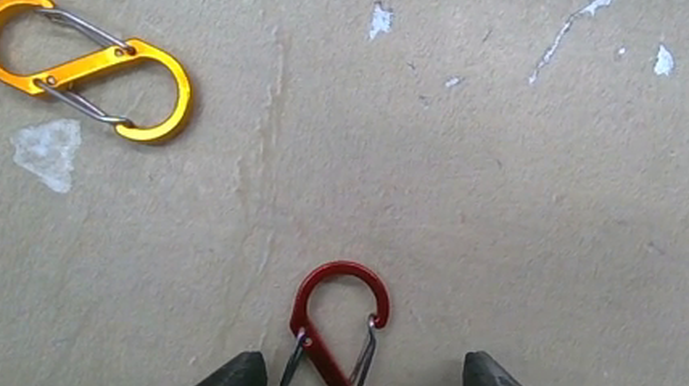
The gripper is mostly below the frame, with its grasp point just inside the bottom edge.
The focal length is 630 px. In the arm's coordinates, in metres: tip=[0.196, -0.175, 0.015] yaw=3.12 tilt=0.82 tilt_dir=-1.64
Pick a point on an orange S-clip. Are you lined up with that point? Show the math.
Orange S-clip: pixel (119, 55)
Going straight down, the gripper lands at: (362, 363)
Gap right in the image ≈ -0.057 m
Gap up in the image ≈ 0.073 m
Image right, in the arm's axes = (cos(yaw), sin(yaw)) = (cos(3.12), sin(3.12)) = (-1.000, 0.022)
Image up, in the arm's axes = (-sin(yaw), cos(yaw)) = (-0.022, -1.000)
Move = gap right × image right + gap up × image up = -0.057 × (-1.000, 0.022) + 0.073 × (-0.022, -1.000) = (0.055, -0.074) m
Target = tip + move = (0.196, -0.175) + (0.055, -0.074) = (0.251, -0.249) m
Length of the move = √(0.055² + (-0.074)²) = 0.092 m
Lined up (within 0.02 m)? 0.092 ≥ 0.02, so no
